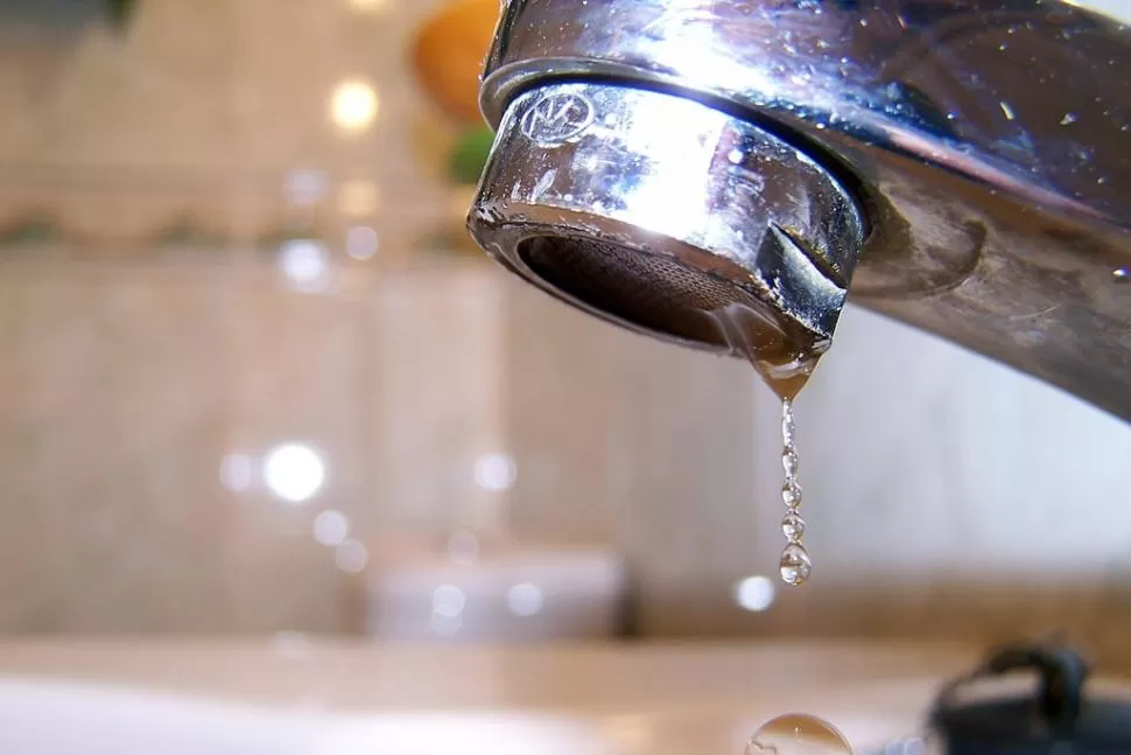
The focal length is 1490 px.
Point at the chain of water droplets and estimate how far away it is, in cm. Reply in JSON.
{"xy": [792, 502], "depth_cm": 11.3}
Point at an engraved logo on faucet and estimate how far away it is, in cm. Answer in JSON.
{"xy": [557, 118], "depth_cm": 9.4}
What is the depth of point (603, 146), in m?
0.092
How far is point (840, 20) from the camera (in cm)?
9.0
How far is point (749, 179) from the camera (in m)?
0.092
